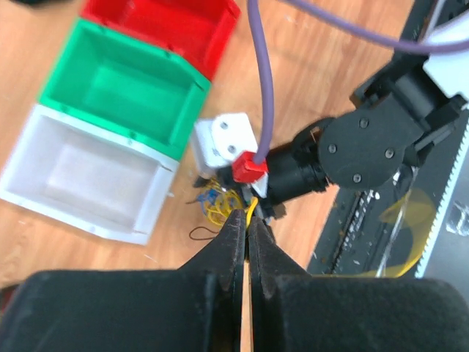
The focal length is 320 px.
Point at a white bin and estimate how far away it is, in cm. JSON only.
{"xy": [83, 176], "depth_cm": 45.0}
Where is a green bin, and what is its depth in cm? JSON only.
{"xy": [122, 84], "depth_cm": 46.8}
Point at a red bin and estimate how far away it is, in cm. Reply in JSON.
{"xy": [185, 26], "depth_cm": 48.5}
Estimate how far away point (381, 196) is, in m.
0.48
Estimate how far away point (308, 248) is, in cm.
46.5
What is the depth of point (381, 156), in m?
0.21
